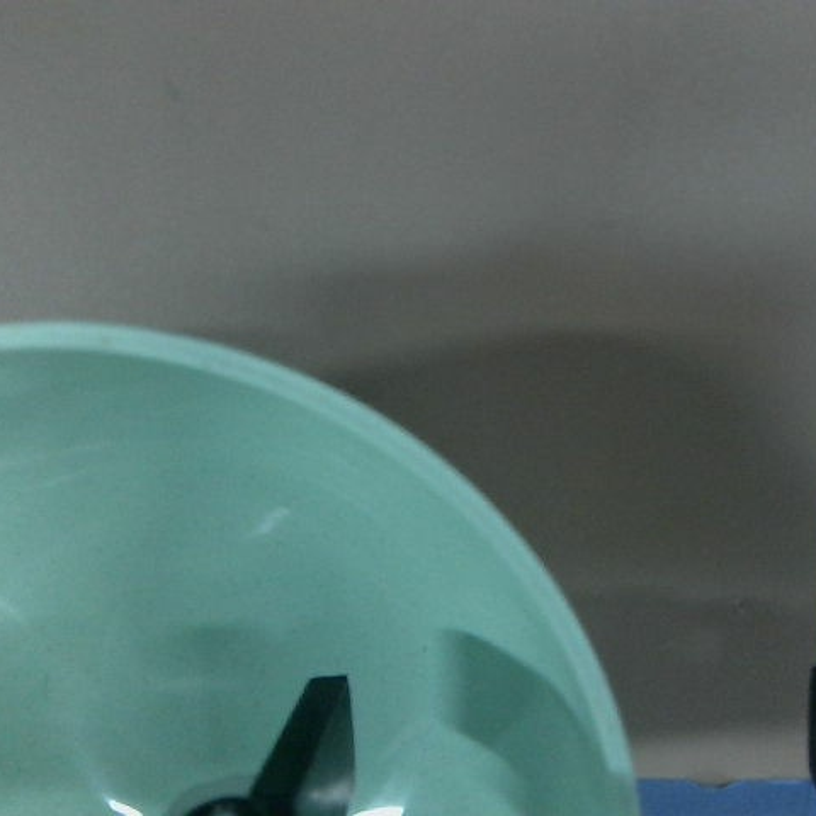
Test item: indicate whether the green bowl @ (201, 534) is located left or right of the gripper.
left
